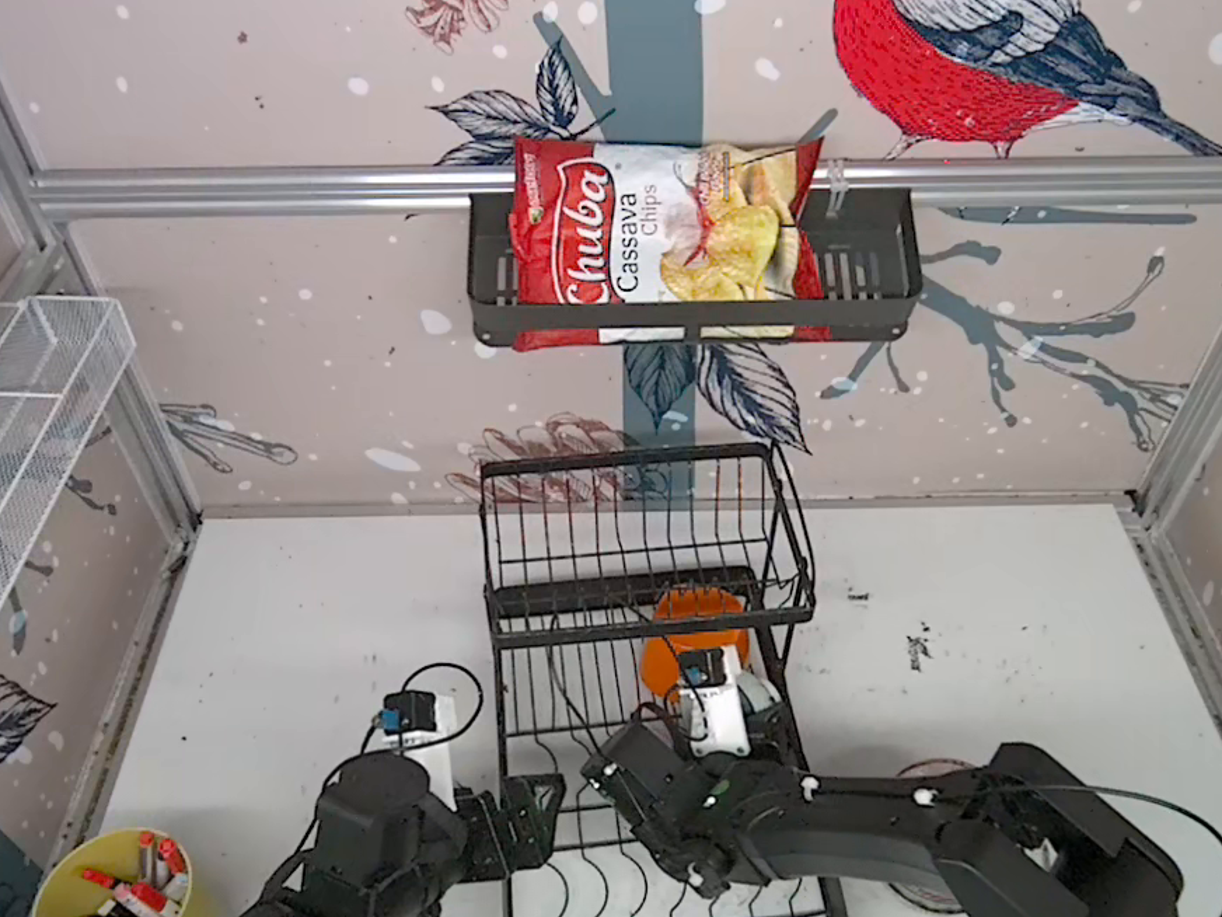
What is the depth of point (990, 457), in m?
1.224
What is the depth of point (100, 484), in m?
1.094
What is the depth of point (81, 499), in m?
1.079
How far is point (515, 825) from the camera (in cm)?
73.6
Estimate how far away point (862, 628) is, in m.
1.120
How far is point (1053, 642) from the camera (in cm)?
110.7
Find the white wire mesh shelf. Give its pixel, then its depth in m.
(31, 391), 0.902 m
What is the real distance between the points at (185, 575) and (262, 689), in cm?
22.0
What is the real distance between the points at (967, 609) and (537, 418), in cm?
53.7
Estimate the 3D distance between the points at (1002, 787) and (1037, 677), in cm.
55.8
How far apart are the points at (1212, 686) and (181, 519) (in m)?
1.203
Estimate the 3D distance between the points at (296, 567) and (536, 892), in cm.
51.2
